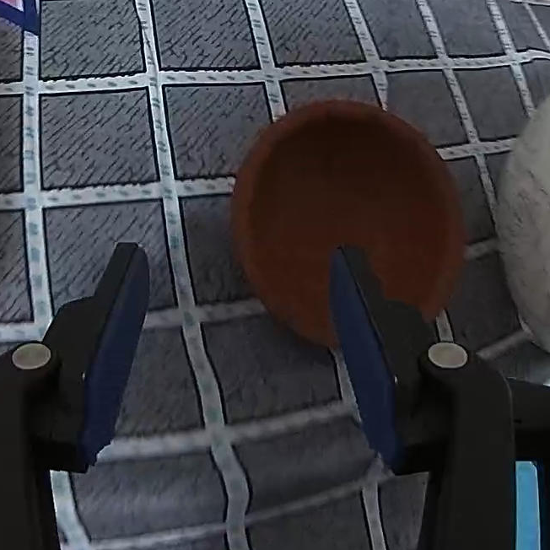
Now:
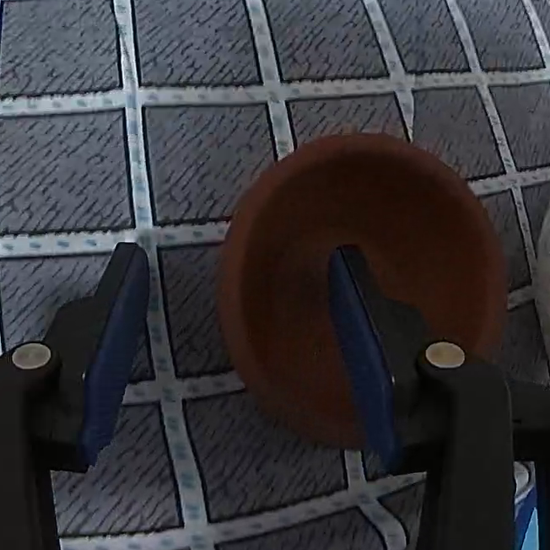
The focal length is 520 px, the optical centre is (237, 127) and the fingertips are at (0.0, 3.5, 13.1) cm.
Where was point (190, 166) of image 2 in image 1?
[202, 133]
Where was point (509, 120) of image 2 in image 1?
[473, 98]
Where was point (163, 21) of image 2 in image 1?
[177, 17]
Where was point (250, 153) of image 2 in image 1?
[251, 123]
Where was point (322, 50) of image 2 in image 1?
[309, 40]
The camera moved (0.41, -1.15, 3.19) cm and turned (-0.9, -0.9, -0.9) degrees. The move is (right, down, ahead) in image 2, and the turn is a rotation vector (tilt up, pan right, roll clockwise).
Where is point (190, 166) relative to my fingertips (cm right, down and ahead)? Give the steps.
Match in image 1: (202, 133)
Lens distortion: small
Corrected for the turn = (202, 133) rotated by (0.9, 0.9, 0.9) degrees = (210, 124)
Shift in y = 124 - 166 = -42 px
Pixels from centre = 124 - 127 = -3 px
Depth = (focal length · move down - pixels from centre · move ahead) / shift = (520 · (-1.15) - (-3) · 3.19) / (-42) = (-598 - (-9.57)) / (-42) = -588.43 / (-42) = 14.0 cm
Right of the camera = (x - centre x) · depth / focal length = (190 - 237) · 14.0 / 520 = -1.3 cm
Down from the camera = (y - centre y) · depth / focal length = (166 - 127) · 14.0 / 520 = 1.1 cm
From the fingertips = (right, down, depth) - fingertips = (-1.3, 1.1, 14.0) - (0.0, 3.5, 13.1) = (-1.3, -2.4, 0.9) cm
If I closed now, would that point be between the fingertips? no
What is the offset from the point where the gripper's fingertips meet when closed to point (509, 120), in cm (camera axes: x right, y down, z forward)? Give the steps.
Match in image 1: (473, 98)
Lens distortion: large, but it has little effect on this depth
Corrected for the turn = (473, 98) rotated by (0.9, 0.9, 0.9) degrees = (484, 93)
Shift in y = 93 - 120 = -27 px
Pixels from centre = 93 - 127 = -34 px
Depth = (focal length · move down - pixels from centre · move ahead) / shift = (520 · (-1.15) - (-34) · 3.19) / (-27) = (-598 - (-108.46)) / (-27) = -489.54 / (-27) = 18.1 cm
Right of the camera ≈ 10.5 cm
Down from the camera ≈ -0.3 cm
From the fingertips = (right, down, depth) - fingertips = (10.5, -0.3, 18.1) - (0.0, 3.5, 13.1) = (10.5, -3.8, 5.0) cm
If I closed now, would that point be between the fingertips? no
